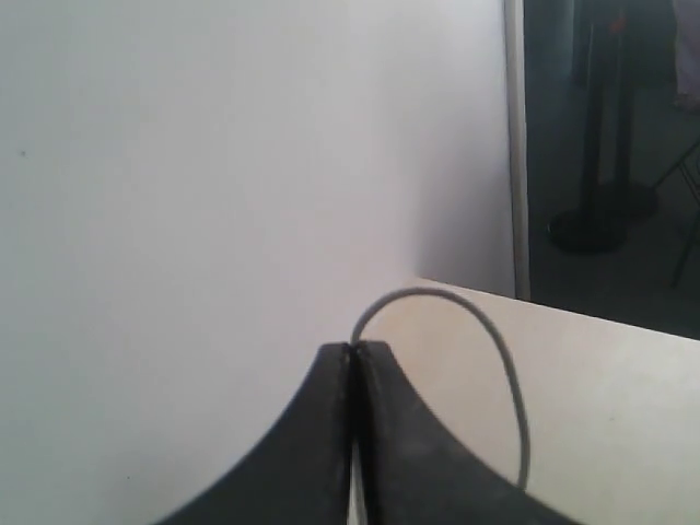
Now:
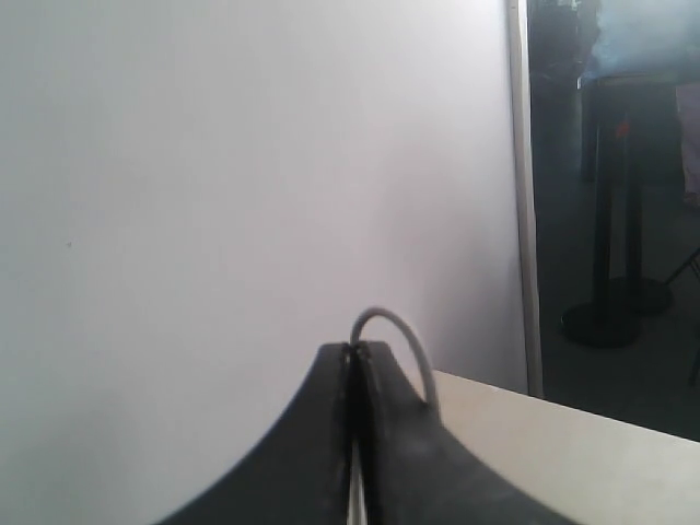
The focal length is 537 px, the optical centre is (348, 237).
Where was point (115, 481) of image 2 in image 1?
[106, 400]
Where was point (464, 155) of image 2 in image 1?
[453, 56]
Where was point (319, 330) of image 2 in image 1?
[307, 245]
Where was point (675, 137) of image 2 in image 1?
[669, 35]
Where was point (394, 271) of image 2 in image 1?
[382, 182]
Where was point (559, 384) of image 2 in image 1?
[545, 289]
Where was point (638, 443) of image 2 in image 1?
[626, 341]
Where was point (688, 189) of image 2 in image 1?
[680, 91]
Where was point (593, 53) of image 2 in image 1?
out of view
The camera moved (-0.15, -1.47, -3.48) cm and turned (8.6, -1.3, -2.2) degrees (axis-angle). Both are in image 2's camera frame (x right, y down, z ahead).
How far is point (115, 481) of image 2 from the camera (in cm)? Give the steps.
In image 1: (106, 400)
Lens distortion: small
Corrected for the turn = (106, 400) rotated by (-8.6, 1.3, 2.2) degrees = (99, 481)
Shift in x = 99 - 115 = -16 px
Pixels from centre = 99 - 348 = -249 px
Depth = (focal length × move right - pixels from centre × move ahead) / shift = (537 × (-0.15) - (-249) × (-3.48)) / (-16) = (-80.55 - 866.52) / (-16) = -947.07 / (-16) = 59.2 cm
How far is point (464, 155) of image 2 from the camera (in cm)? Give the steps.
In image 1: (453, 56)
Lens distortion: small
Corrected for the turn = (453, 56) rotated by (-8.6, 1.3, 2.2) degrees = (467, 146)
Shift in y = 146 - 155 = -9 px, too small to triangulate
Depth ≈ 121.4 cm
